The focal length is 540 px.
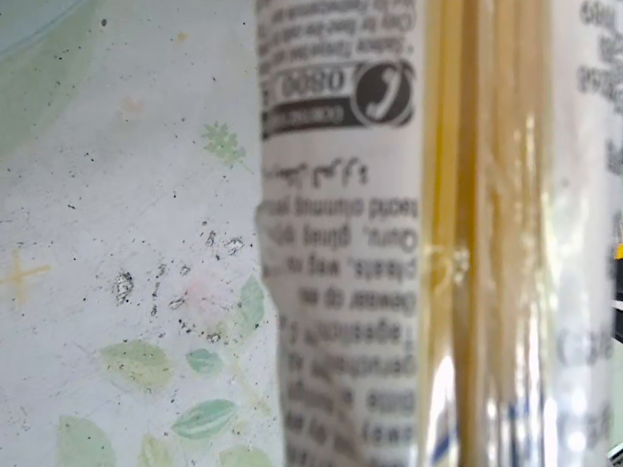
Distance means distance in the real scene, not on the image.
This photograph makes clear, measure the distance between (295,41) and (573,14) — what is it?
0.029 metres

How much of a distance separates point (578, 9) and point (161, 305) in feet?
1.251

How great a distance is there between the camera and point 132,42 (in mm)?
421

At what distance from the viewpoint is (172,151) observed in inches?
16.32

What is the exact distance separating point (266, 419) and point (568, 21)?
379 millimetres

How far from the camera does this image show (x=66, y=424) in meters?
0.399

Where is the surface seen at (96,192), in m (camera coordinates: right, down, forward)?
(-0.137, -0.030, 0.411)

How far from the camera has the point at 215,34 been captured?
42.3 cm

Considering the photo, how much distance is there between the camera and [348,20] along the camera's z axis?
0.053 m

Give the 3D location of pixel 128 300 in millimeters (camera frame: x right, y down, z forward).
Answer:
(-111, 36, 405)

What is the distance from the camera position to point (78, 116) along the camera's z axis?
16.36 inches

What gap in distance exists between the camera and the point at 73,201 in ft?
1.346

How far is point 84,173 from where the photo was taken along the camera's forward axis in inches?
16.22

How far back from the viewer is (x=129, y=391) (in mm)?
401

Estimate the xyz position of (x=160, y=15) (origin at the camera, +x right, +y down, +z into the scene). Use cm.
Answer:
(-10.9, -15.4, 42.3)

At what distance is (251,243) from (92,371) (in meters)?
0.114
